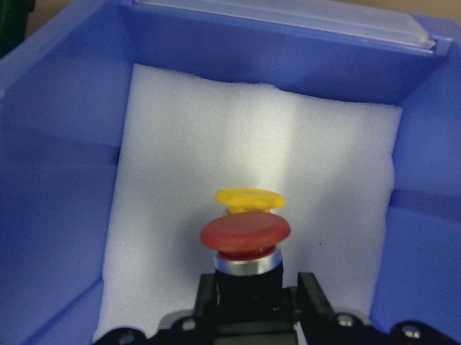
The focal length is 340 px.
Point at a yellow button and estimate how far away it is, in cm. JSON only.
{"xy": [242, 200], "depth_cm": 17.5}
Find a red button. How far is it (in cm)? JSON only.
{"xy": [240, 235], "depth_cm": 14.3}
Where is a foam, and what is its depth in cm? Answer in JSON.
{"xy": [200, 136], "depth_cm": 20.9}
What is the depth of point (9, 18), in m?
0.176
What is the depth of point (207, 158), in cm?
21.0
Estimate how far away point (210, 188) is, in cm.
21.0
